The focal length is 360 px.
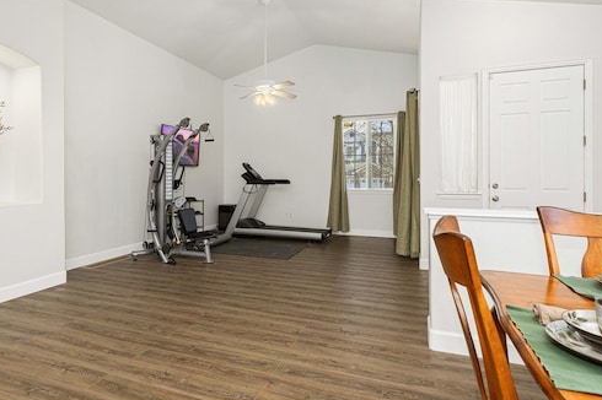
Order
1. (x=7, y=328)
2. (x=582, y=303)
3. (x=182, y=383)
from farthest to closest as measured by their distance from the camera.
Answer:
(x=7, y=328), (x=182, y=383), (x=582, y=303)

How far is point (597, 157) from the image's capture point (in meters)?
3.93

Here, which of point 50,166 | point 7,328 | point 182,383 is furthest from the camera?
point 50,166

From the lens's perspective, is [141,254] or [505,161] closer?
[505,161]

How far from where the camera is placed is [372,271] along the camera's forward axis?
4612 mm

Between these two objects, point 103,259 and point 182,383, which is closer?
point 182,383

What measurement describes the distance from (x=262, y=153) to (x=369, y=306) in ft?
16.3

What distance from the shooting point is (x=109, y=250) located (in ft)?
15.9

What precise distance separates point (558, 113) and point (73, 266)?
5.78 metres

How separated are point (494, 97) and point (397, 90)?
2.85 metres

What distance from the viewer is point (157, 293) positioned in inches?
138

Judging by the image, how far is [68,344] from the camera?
240 cm

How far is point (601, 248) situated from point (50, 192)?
4327 mm

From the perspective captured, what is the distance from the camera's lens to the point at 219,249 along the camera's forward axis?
5.69 m

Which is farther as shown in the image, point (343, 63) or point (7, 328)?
point (343, 63)

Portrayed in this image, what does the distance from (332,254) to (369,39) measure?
144 inches

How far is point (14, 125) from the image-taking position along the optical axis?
11.5 feet

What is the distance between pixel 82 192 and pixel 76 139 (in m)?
0.68

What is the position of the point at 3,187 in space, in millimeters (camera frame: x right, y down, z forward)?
(-3110, -133, 3486)

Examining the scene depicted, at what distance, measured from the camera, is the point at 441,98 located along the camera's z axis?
433 cm

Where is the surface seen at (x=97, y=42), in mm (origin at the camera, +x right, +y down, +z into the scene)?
(-2720, -2112, 4489)

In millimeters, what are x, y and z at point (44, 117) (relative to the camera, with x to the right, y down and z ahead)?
(-2636, -852, 3441)

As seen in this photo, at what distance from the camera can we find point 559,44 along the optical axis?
3.95 metres
